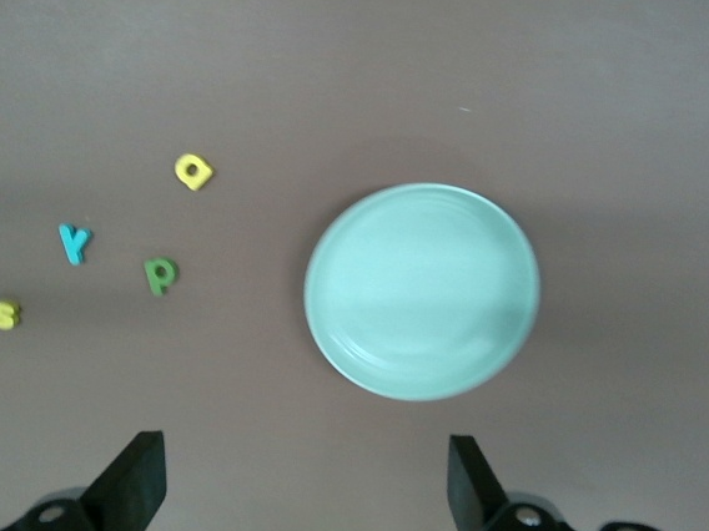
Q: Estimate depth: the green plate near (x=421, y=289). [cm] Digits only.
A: 43.5
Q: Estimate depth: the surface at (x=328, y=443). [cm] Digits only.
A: 48.7
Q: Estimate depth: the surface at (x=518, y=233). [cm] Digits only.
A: 40.0
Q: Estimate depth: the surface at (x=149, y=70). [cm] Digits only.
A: 37.5
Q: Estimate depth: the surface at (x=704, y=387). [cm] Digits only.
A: 47.9
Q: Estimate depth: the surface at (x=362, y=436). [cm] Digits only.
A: 48.6
